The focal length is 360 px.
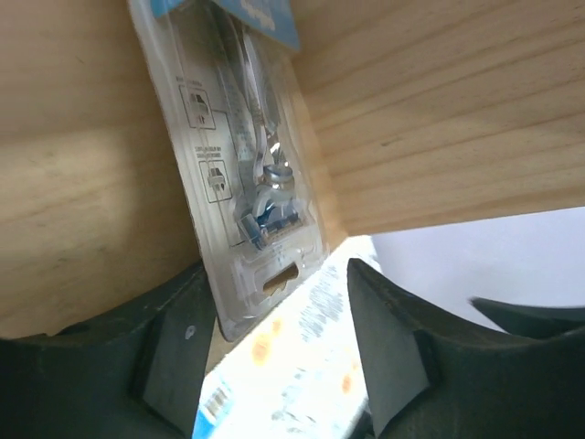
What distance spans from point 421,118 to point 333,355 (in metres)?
0.463

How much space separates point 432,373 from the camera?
65 millimetres

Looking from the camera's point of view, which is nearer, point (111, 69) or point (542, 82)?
point (111, 69)

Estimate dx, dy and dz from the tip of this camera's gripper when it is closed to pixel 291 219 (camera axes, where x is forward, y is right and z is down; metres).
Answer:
(0.026, 0.004, -0.019)

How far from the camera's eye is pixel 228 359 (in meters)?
0.413

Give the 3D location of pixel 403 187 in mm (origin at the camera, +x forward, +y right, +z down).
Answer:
(212, 70, -21)

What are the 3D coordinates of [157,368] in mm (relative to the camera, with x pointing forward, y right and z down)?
(83, -30, 34)

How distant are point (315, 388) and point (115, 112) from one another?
50.1cm

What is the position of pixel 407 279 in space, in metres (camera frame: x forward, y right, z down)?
(0.783, 0.267, 0.124)

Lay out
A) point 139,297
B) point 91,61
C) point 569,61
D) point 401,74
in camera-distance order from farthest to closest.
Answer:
point 401,74 → point 569,61 → point 91,61 → point 139,297

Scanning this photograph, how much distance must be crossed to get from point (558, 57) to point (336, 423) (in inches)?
21.86

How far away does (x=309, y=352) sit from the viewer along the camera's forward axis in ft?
1.728

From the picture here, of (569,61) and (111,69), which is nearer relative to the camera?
(111,69)

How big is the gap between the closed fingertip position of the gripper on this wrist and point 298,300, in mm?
387

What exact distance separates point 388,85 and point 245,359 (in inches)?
13.99

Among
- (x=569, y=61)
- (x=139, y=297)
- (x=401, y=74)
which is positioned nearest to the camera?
(x=139, y=297)

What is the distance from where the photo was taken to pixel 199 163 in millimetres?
124

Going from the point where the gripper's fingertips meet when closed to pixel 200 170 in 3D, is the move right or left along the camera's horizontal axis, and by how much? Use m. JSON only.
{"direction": "left", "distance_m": 0.028}

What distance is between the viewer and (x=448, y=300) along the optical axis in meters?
0.746

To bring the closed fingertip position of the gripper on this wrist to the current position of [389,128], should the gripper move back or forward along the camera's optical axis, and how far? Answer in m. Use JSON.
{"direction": "forward", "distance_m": 0.054}

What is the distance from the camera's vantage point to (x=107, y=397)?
61mm

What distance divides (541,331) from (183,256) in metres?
0.398

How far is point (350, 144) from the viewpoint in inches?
8.72

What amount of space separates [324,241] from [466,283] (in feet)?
2.005

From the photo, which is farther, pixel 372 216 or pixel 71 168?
pixel 372 216

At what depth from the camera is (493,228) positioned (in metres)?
0.645

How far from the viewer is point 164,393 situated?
0.287 ft
